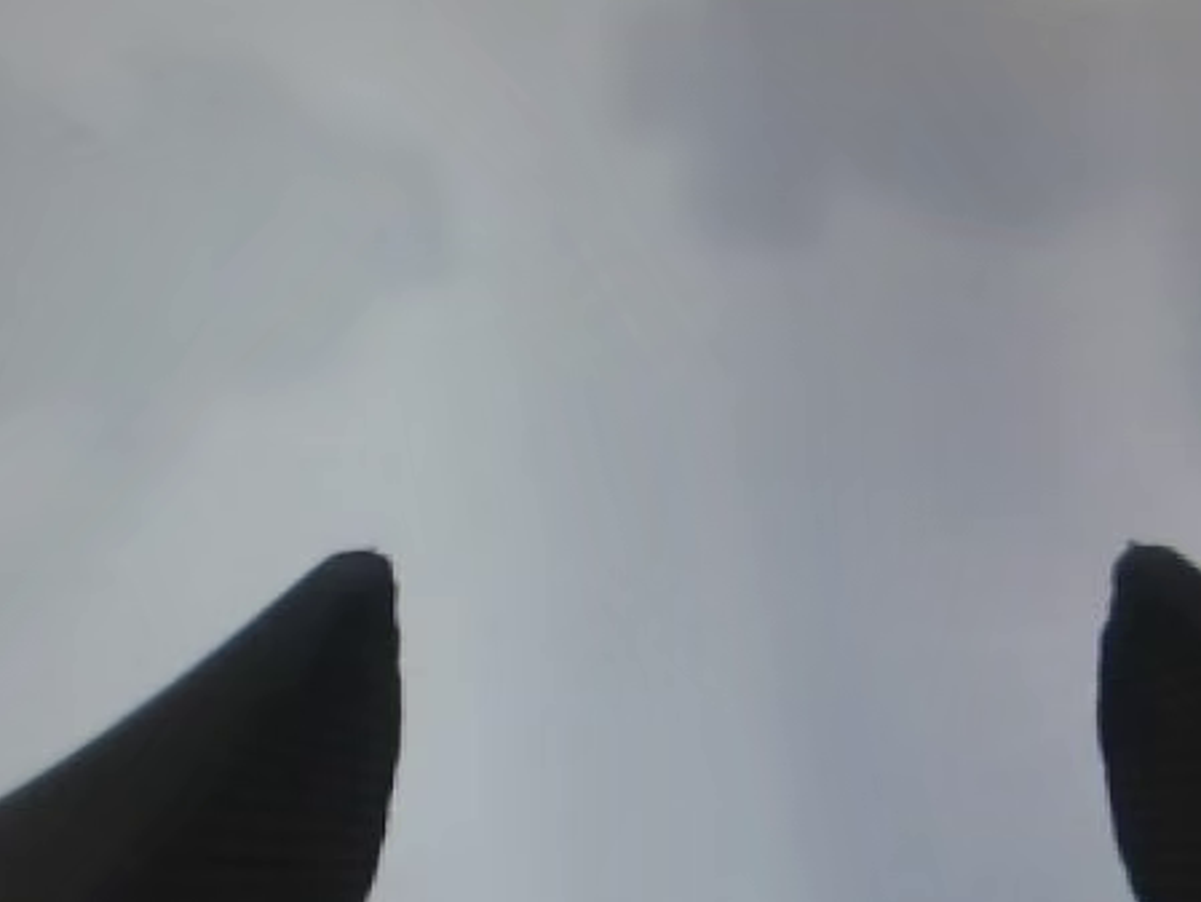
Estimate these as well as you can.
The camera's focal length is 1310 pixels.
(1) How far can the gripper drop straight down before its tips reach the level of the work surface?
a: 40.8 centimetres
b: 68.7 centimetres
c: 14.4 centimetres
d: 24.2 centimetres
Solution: c
